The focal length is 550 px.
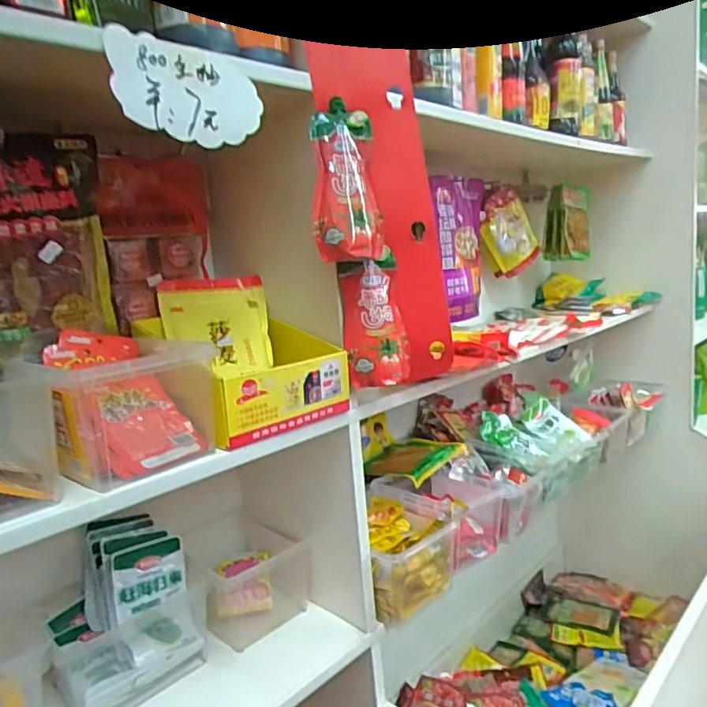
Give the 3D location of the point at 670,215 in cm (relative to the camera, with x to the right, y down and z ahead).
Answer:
(86.7, -37.9, 151.7)

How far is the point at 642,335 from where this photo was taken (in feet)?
5.262

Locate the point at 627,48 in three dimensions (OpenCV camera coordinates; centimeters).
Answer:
(73.9, -82.2, 149.4)

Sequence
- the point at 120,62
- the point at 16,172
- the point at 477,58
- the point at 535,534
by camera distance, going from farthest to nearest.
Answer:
the point at 535,534 → the point at 477,58 → the point at 16,172 → the point at 120,62

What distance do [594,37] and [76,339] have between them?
4.473 feet

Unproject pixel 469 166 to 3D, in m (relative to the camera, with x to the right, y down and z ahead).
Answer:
(0.320, -0.516, 1.526)

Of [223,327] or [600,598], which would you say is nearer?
[223,327]

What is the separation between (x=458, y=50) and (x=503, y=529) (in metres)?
0.825

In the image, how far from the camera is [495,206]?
4.580ft

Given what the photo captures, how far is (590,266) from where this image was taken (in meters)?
1.650

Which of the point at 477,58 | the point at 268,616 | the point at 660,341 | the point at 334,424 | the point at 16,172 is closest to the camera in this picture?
the point at 16,172

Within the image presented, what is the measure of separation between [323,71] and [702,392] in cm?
193.9

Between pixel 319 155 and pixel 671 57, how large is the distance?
1.273 metres

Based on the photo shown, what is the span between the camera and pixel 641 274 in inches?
62.35

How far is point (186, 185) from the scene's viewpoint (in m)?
0.836

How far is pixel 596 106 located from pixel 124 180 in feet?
3.714

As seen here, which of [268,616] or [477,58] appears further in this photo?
[477,58]

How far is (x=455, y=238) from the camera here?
3.707 feet

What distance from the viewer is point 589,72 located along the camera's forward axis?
4.212 ft

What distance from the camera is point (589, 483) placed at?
185.3 cm

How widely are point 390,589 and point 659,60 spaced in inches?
58.49

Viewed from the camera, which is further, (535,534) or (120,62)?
(535,534)

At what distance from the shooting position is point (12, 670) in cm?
59.6
